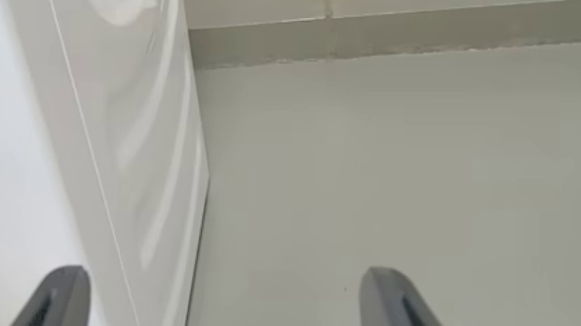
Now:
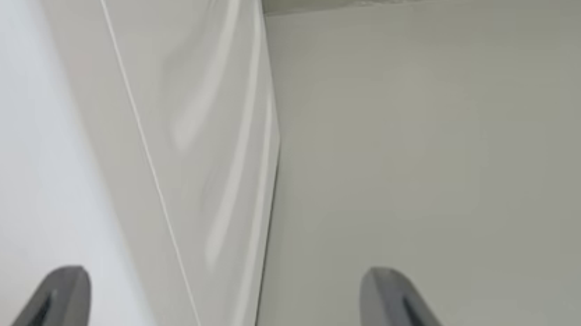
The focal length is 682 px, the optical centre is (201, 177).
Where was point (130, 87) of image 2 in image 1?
[82, 113]
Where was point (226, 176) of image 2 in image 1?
[158, 196]
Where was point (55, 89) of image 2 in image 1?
[29, 110]
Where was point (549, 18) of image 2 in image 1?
[441, 76]
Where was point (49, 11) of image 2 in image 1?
[28, 55]
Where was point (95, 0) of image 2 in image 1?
[59, 48]
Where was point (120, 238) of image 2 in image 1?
[72, 227]
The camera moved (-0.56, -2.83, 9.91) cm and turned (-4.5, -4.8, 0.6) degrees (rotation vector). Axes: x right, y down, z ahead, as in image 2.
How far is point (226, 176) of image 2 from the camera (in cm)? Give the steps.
Same point in image 1: (158, 196)
Lens distortion: small
Without the rotation = (158, 196) rotated by (4.5, 4.8, -0.6) degrees = (215, 143)
Disparity in y = 143 - 176 = -33 px
Pixels from centre = 143 - 177 = -34 px
Depth = (focal length * move down - pixels from centre * move ahead) / disparity = (682 * (-2.83) - (-34) * 9.91) / (-33) = (-1930.06 - (-336.94)) / (-33) = -1593.12 / (-33) = 48.3 cm
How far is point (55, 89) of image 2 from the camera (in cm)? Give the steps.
Same point in image 1: (29, 110)
Lens distortion: small
Without the rotation = (29, 110) rotated by (4.5, 4.8, -0.6) degrees = (86, 59)
Disparity in x = 86 - 55 = 31 px
Pixels from centre = 86 - 201 = -115 px
Depth = (focal length * move right - pixels from centre * move ahead) / disparity = (682 * (-0.56) - (-115) * 9.91) / 31 = (-381.92 - (-1139.65)) / 31 = 757.73 / 31 = 24.4 cm
